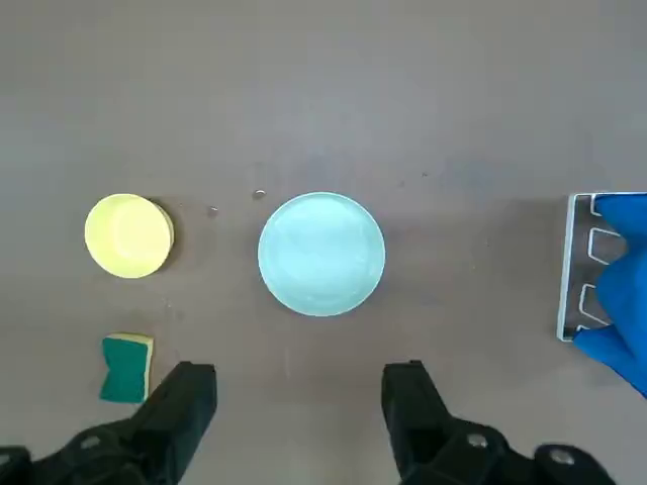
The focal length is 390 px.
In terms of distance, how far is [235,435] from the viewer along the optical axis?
25.31 inches

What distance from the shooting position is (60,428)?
64.4 centimetres

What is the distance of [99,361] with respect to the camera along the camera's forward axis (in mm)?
621

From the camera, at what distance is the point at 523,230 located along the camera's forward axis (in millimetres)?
577

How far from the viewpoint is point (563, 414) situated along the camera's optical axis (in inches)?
24.83

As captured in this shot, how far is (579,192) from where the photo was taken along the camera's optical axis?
0.57m

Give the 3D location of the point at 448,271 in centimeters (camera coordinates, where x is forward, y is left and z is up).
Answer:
(58.9, -18.3, -3.7)

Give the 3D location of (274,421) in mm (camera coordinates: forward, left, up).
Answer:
(637, 85, -287)

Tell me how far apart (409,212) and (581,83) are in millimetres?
295

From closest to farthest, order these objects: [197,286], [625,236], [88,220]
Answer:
[625,236] < [88,220] < [197,286]

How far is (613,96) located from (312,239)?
0.47m

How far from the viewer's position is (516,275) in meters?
0.59

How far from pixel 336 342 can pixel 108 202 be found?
1.269 feet

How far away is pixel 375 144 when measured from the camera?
21.94 inches

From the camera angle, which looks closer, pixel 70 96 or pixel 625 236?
pixel 625 236

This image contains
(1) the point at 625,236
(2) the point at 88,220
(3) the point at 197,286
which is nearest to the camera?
(1) the point at 625,236

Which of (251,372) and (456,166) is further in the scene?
(251,372)

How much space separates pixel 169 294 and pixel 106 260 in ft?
0.33

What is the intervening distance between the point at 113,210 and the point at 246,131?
0.22 metres

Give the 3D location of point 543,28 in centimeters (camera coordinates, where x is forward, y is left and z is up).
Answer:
(52.8, -29.5, 29.7)

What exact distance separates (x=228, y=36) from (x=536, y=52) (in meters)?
0.42

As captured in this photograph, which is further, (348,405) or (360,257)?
(348,405)

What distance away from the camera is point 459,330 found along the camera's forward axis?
606 millimetres
